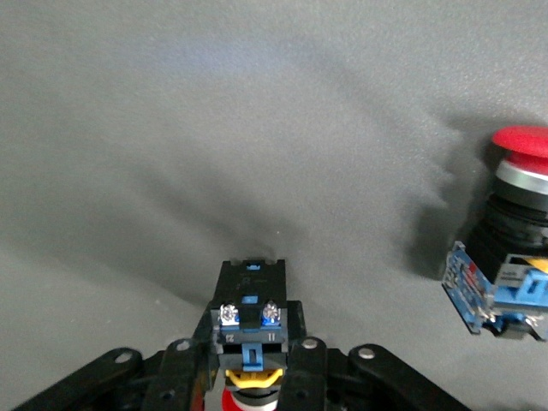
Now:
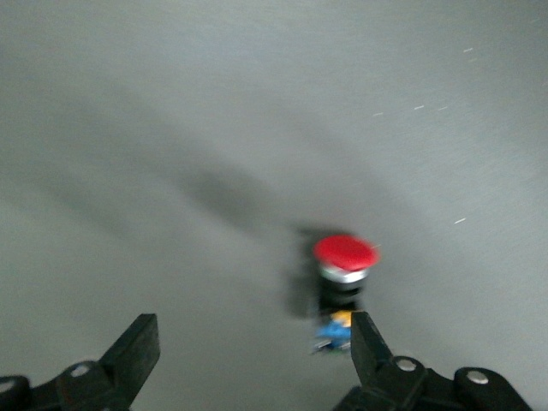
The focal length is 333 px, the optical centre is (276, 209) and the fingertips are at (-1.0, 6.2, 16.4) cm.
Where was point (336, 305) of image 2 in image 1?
[526, 248]
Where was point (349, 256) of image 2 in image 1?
out of view
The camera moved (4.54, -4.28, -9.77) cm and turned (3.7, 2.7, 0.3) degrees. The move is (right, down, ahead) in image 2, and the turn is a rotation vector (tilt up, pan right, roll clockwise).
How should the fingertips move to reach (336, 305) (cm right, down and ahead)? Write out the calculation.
In image 1: (526, 248)
Lens distortion: small
Without the rotation = (526, 248) rotated by (-3.7, -2.7, -0.3) degrees = (505, 267)
Shift in x = 505 − 336 = 169 px
Pixels from centre = 505 − 276 = 229 px
Depth = (focal length × move right − pixels from centre × move ahead) ÷ shift = (333 × 4.54 − 229 × (-9.77)) ÷ 169 = (1511.82 − (-2237.33)) ÷ 169 = 3749.15 ÷ 169 = 22.2 cm
Right of the camera = (x − centre x) × depth ÷ focal length = (336 − 276) × 22.2 ÷ 333 = 4.0 cm
Down from the camera = (y − centre y) × depth ÷ focal length = (305 − 209) × 22.2 ÷ 333 = 6.4 cm
From the fingertips = (right, down, depth) − fingertips = (4.0, 6.4, 22.2) − (-1.0, 6.2, 16.4) = (5.0, 0.2, 5.8) cm
Would the fingertips close on that exact spot? no
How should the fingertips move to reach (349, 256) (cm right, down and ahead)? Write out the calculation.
In image 1: out of view, so can't triangulate
Depth ≈ 21.1 cm
Right of the camera = (x − centre x) × depth ÷ focal length = (349 − 276) × 21.1 ÷ 333 = 4.6 cm
Down from the camera = (y − centre y) × depth ÷ focal length = (256 − 209) × 21.1 ÷ 333 = 3.0 cm
From the fingertips = (right, down, depth) − fingertips = (4.6, 3.0, 21.1) − (-1.0, 6.2, 16.4) = (5.6, -3.2, 4.7) cm
Would the fingertips close on that exact spot? no
